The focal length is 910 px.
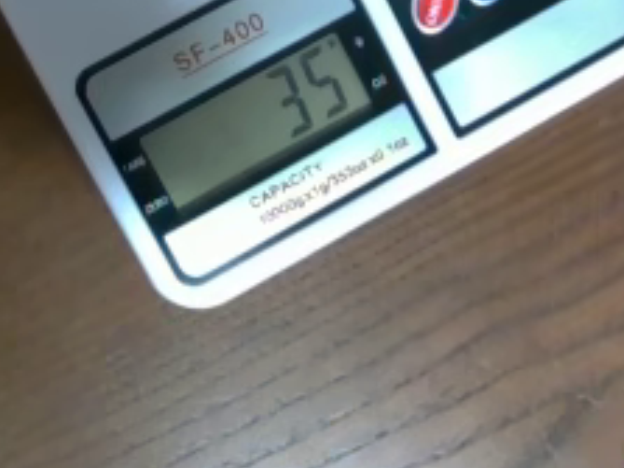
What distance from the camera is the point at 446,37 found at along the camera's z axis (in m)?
0.219

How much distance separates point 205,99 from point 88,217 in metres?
0.040

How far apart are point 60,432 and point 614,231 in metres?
0.145

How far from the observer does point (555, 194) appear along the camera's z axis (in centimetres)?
23.5

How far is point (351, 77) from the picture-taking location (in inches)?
8.47

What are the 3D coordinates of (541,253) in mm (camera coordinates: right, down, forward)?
(56, 4, 235)

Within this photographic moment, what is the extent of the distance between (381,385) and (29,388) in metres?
0.085

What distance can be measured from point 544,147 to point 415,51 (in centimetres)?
4.3

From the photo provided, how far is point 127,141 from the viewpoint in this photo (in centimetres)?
20.5

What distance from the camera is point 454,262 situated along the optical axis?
231mm

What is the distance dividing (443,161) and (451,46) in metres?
0.027

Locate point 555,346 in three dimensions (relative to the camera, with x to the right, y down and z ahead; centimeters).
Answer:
(5.9, 2.7, 23.6)

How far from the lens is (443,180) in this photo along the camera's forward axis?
0.756 ft

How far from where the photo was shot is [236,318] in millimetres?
222

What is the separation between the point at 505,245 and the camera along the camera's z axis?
233 millimetres

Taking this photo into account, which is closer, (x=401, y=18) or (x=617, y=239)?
(x=401, y=18)

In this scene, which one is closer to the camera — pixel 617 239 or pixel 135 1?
pixel 135 1

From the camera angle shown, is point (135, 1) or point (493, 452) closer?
point (135, 1)

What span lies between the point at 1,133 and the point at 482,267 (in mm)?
122

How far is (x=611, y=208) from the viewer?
0.238 metres

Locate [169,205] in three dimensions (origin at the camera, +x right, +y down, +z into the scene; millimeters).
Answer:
(-33, -7, 209)
